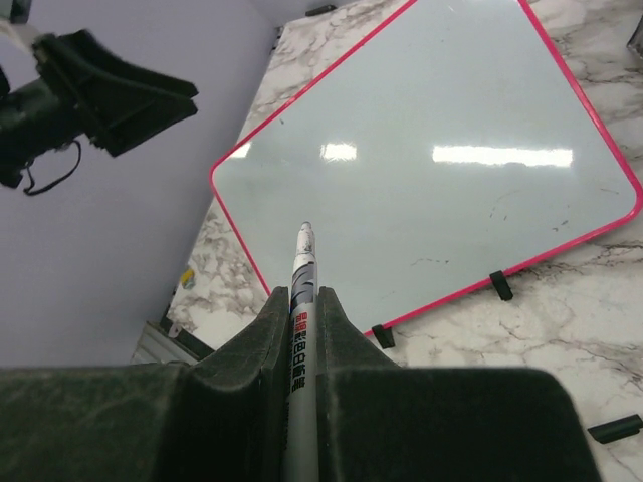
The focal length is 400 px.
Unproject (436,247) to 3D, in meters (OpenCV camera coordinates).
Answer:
(0.124, 0.005, 0.436)

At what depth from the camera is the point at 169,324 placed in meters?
0.821

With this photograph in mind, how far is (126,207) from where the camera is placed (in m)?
0.770

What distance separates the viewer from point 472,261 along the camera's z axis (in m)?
0.422

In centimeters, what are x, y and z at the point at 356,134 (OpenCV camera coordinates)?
(3.7, -12.6, 45.3)

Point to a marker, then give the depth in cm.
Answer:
[304,262], 15.7 cm

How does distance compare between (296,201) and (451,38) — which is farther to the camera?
(296,201)

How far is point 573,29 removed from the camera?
1.568 feet

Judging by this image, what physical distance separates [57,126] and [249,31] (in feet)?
2.179

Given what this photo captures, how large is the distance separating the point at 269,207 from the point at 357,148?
0.141m

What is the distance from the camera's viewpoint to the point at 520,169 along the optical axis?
389mm

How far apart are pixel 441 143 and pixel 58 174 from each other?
0.644 meters

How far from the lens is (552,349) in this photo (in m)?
0.389

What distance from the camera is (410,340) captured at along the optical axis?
0.482 m

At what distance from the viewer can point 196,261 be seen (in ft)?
2.667

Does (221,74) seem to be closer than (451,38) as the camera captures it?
No

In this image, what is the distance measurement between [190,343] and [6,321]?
0.305 meters

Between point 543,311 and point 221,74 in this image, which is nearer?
point 543,311
